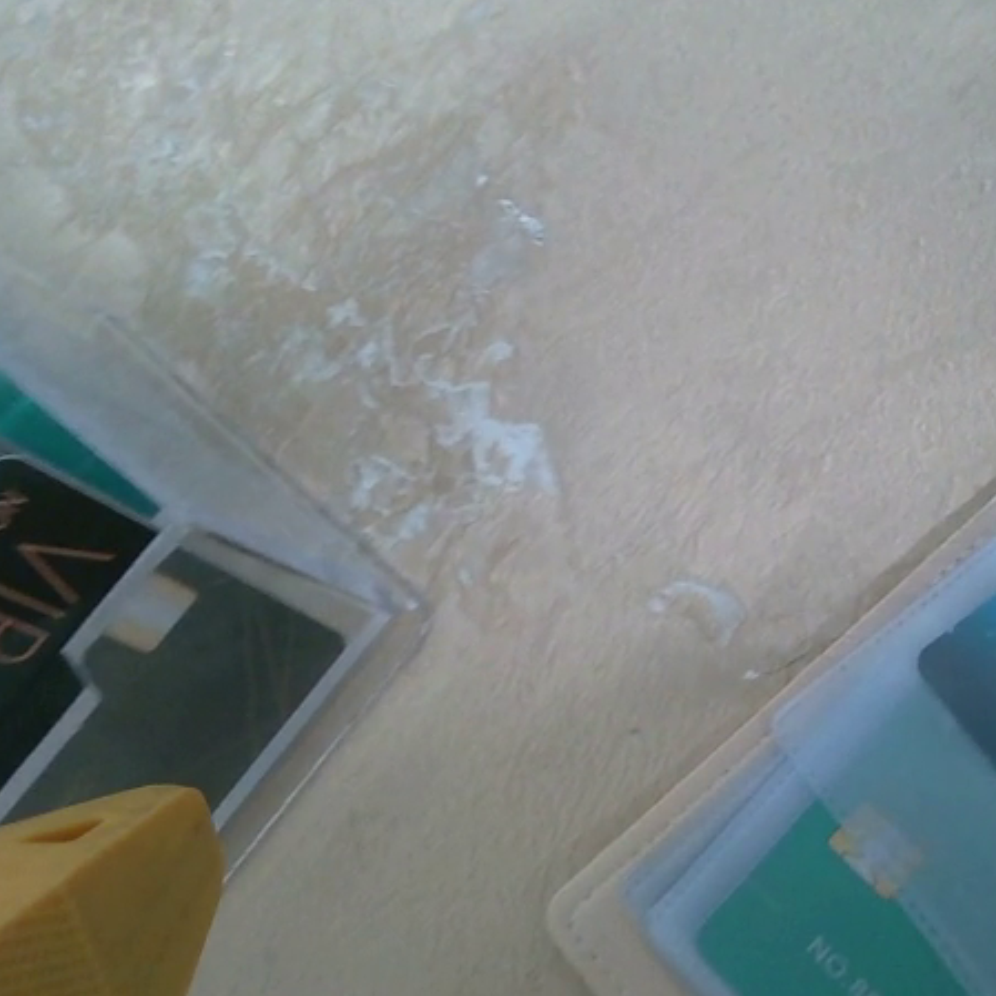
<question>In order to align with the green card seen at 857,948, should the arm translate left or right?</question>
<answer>right</answer>
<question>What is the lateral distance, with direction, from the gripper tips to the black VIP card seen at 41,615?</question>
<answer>left by 3.1 in</answer>
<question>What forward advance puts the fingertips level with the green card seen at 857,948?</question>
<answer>approx. 0.4 in</answer>
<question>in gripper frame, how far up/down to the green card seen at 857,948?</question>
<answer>down by 1.5 in</answer>
